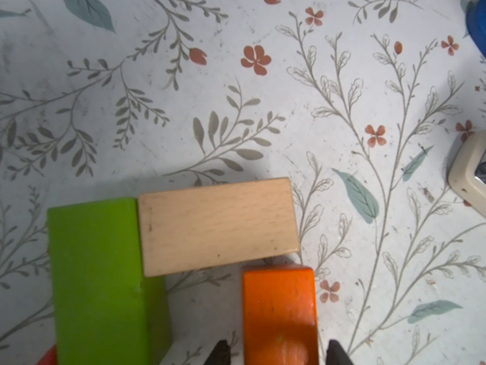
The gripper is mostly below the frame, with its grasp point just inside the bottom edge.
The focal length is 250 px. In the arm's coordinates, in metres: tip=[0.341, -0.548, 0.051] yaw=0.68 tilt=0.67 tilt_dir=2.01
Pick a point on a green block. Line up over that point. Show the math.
Green block: at (112, 317)
Going straight down, the gripper lands at: (276, 352)
Error right in the picture ≈ -0.058 m
Error up in the picture ≈ 0.015 m
Picture right, in the arm's axes = (cos(yaw), sin(yaw)) = (cos(0.68), sin(0.68)) = (0.778, 0.629)
Picture up, in the arm's axes = (-sin(yaw), cos(yaw)) = (-0.629, 0.778)
Move = error right * picture right + error up * picture up = -0.058 * (0.778, 0.629) + 0.015 * (-0.629, 0.778) = (-0.055, -0.025) m
Goal = tip + move = (0.341, -0.548) + (-0.055, -0.025) = (0.286, -0.573) m
Distance to move = sqrt((-0.055)^2 + (-0.025)^2) = 0.060 m
Lined up to begin with (within 0.02 m)? 0.060 >= 0.02, so no
